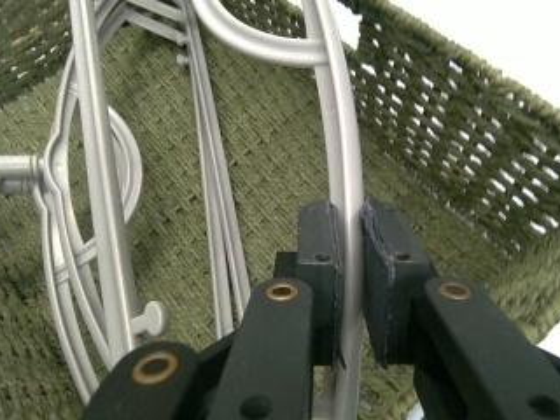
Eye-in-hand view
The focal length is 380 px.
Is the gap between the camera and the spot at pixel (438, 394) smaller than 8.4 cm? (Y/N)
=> Y
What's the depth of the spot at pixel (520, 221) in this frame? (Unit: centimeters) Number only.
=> 20.1
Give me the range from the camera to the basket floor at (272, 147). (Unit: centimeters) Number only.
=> 28.0
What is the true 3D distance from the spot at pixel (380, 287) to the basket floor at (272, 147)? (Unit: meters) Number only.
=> 0.211
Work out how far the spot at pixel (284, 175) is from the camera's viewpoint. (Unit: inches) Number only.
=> 10.7
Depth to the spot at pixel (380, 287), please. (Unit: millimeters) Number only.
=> 80
